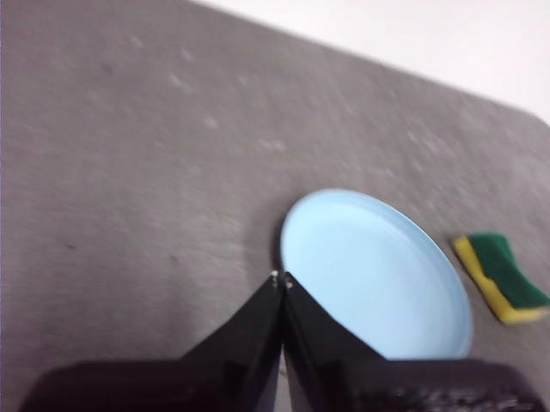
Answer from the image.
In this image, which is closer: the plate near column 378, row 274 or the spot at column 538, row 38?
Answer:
It's the plate near column 378, row 274.
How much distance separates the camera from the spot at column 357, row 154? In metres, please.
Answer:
0.545 metres from the camera.
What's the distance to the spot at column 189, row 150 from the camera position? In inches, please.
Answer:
Estimated at 16.0 inches.
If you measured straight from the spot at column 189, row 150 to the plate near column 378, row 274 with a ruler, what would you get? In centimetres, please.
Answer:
approx 23.2 centimetres
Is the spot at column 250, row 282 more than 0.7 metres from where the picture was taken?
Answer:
No
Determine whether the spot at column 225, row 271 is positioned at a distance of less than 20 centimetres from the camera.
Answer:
No
